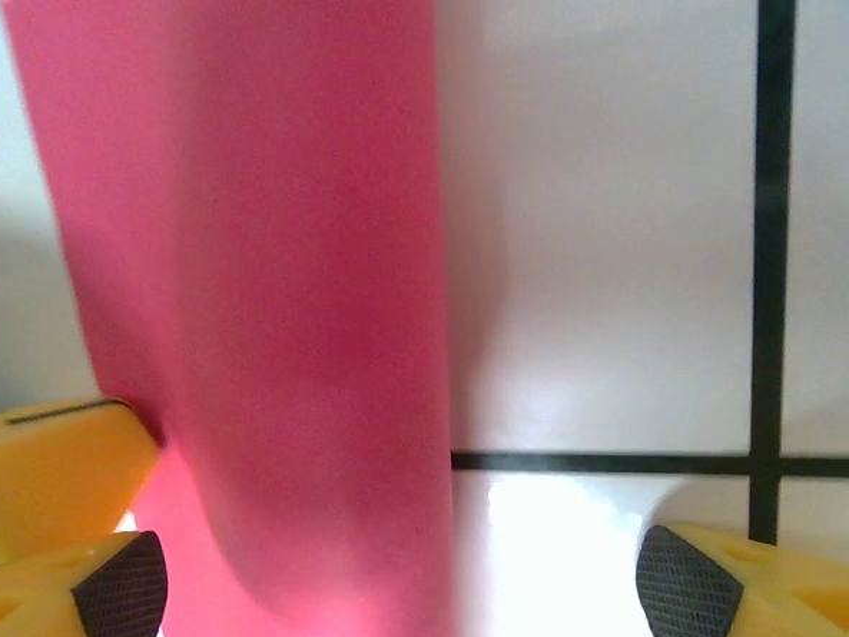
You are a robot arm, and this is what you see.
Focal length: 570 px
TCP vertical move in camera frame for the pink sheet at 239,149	up
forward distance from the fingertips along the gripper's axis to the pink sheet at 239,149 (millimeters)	24
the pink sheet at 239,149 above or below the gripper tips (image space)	above
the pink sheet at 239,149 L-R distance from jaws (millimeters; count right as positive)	-26
